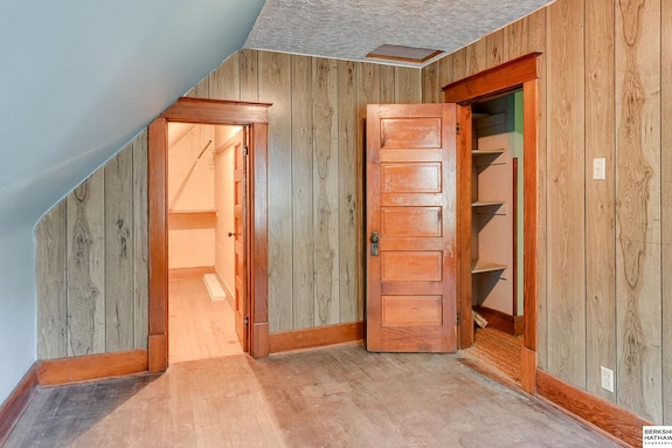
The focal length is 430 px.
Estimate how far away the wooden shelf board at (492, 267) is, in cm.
400.8
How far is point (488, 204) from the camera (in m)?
4.03
